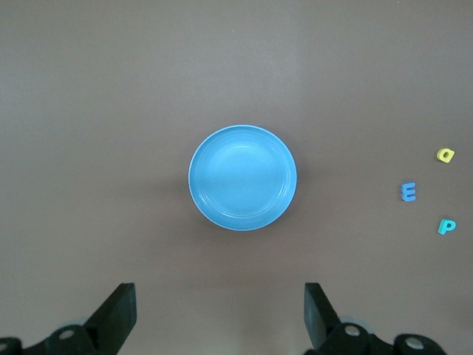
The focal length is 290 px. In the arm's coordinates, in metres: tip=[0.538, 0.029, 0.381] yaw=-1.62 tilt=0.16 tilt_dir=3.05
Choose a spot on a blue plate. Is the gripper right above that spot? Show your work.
Blue plate: pixel (242, 169)
Going straight down, the gripper lands at: (234, 163)
Gap right in the image ≈ 0.015 m
Gap up in the image ≈ -0.011 m
Image right, in the arm's axes = (cos(yaw), sin(yaw)) = (cos(-1.62), sin(-1.62)) = (-0.049, -0.999)
Image up, in the arm's axes = (-sin(yaw), cos(yaw)) = (0.999, -0.049)
Move = gap right * image right + gap up * image up = 0.015 * (-0.049, -0.999) + (-0.011) * (0.999, -0.049) = (-0.012, -0.014) m
New position = tip + move = (0.538, 0.029) + (-0.012, -0.014) = (0.526, 0.015) m
Distance to move = sqrt((-0.012)^2 + (-0.014)^2) = 0.018 m
Lined up (within 0.02 m)? 0.018 < 0.02, so yes
